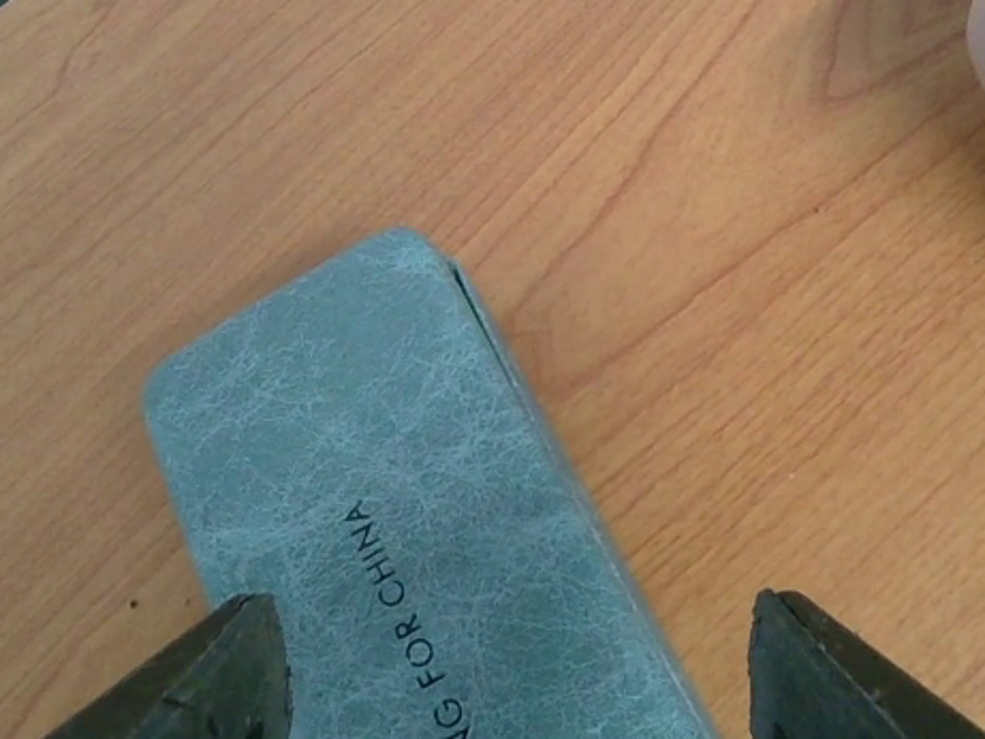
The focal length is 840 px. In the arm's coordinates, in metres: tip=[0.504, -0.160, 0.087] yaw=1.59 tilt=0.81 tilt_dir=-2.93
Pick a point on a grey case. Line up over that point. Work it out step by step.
Grey case: at (366, 466)
Spot straight below the gripper: (564, 647)
Offset right in the image ≈ -0.033 m
Offset up in the image ≈ 0.030 m
Image right, in the arm's axes = (cos(yaw), sin(yaw)) = (cos(1.59), sin(1.59)) = (-0.019, 1.000)
Image up, in the arm's axes = (-sin(yaw), cos(yaw)) = (-1.000, -0.019)
Move = offset right × image right + offset up × image up = -0.033 × (-0.019, 1.000) + 0.030 × (-1.000, -0.019) = (-0.029, -0.034) m
Target = tip + move = (0.504, -0.160) + (-0.029, -0.034) = (0.475, -0.194) m
Distance to move = √((-0.029)² + (-0.034)²) = 0.045 m
Already lined up (within 0.02 m)? 0.045 ≥ 0.02, so no
